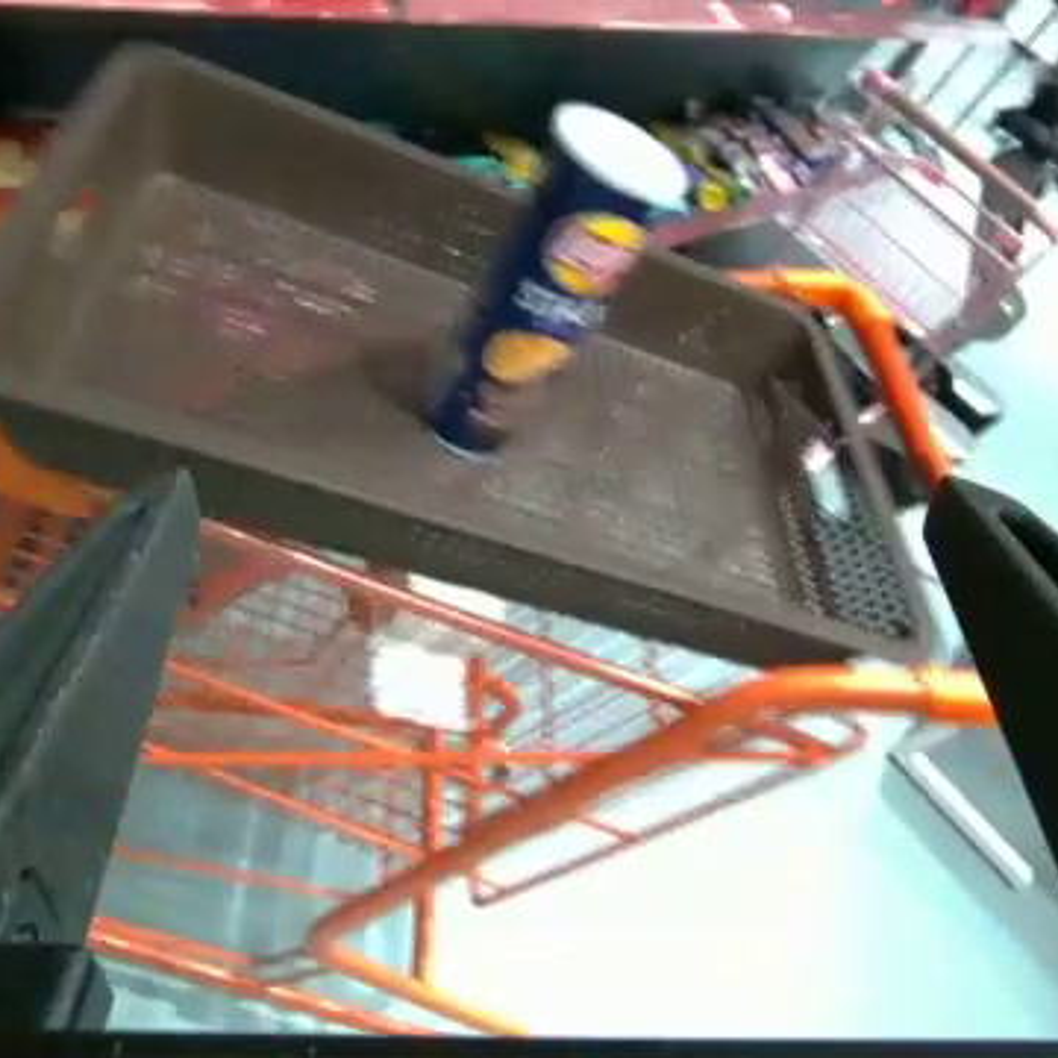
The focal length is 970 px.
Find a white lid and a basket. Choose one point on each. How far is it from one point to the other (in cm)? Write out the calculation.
White lid: pixel (606, 142), depth: about 49.9 cm
Basket: pixel (207, 307), depth: about 60.2 cm
Gap across the image: about 24.4 cm
Depth gap = 60.2 - 49.9 = 10.3 cm
Distance = sqrt(gap across the image^2 + depth gap^2) = sqrt(24.4^2 + 10.3^2) = 26.5 cm
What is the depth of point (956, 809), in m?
1.855
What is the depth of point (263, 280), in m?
0.641
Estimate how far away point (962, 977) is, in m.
1.637
